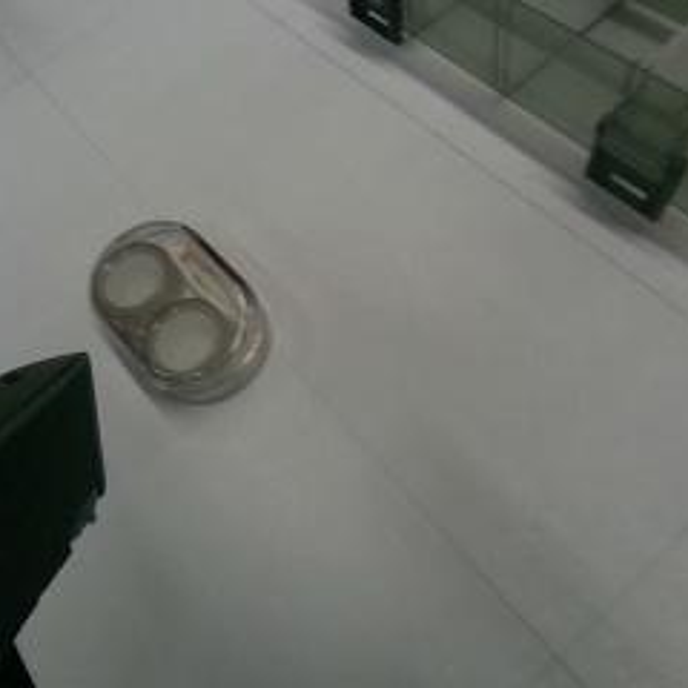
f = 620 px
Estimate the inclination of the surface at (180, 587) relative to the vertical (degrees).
90°

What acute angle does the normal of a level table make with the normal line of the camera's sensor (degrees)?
27°

